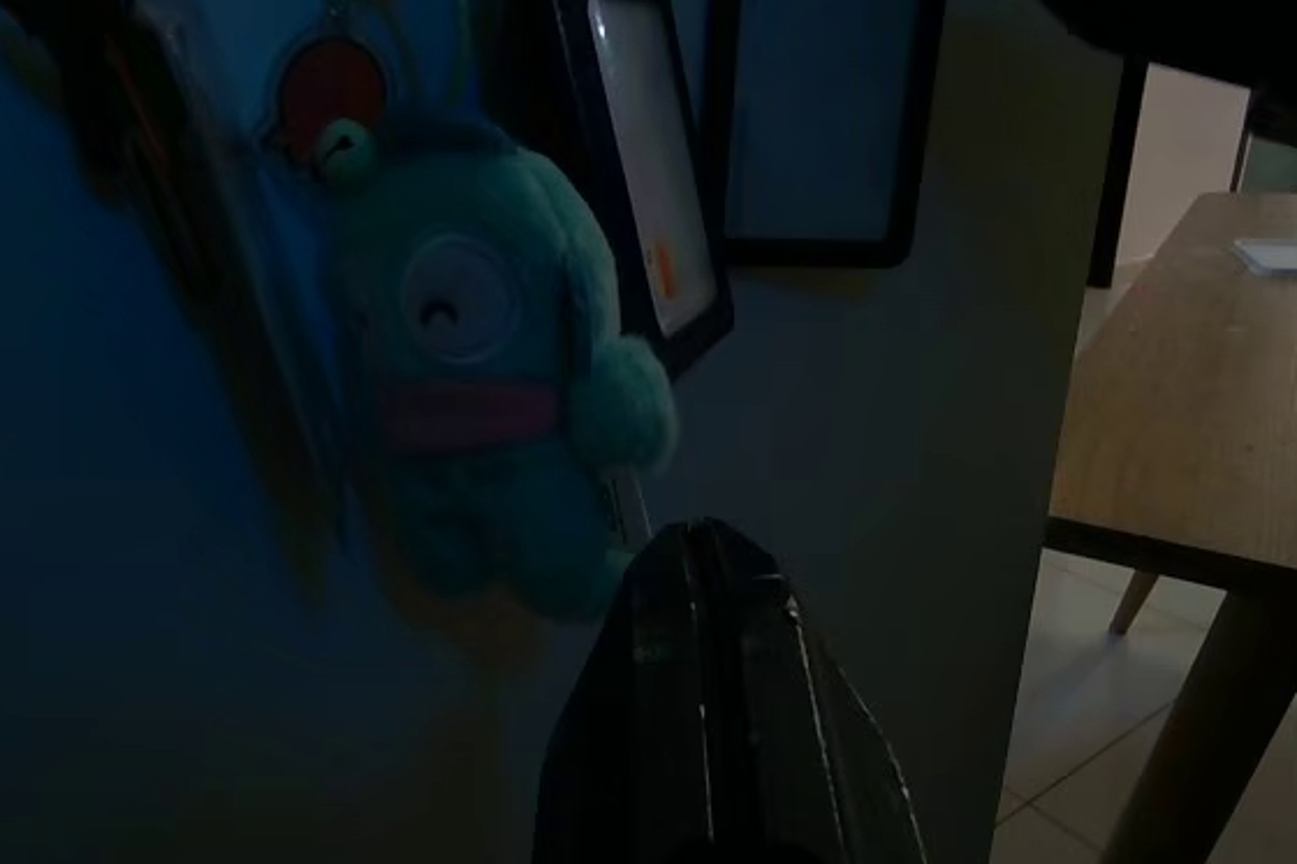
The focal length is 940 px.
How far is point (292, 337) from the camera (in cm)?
19.7
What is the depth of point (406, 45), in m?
0.193
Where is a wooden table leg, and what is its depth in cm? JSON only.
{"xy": [1258, 652], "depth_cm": 48.0}
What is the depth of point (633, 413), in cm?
17.3
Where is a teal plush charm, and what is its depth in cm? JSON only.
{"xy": [501, 394], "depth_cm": 17.7}
